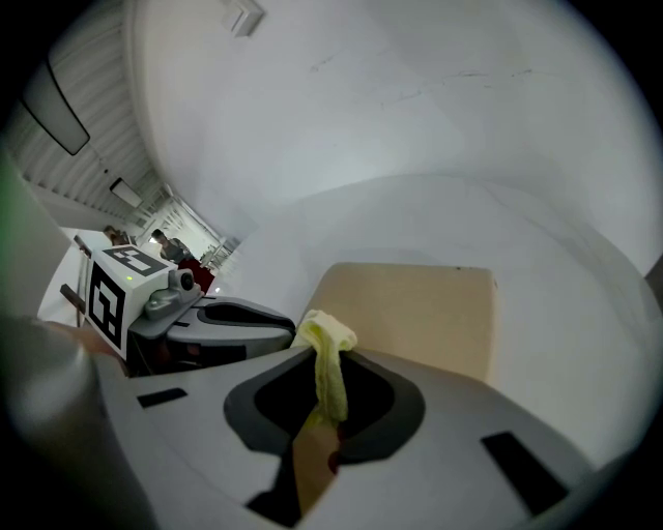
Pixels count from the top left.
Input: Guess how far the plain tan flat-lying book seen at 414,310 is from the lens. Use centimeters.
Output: 10.4
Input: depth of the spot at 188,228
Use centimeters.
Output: 284.6
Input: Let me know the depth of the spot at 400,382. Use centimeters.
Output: 5.7
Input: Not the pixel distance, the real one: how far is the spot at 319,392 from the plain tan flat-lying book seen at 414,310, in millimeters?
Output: 88
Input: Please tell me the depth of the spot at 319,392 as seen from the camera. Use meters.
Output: 0.088
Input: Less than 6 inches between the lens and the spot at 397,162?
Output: no
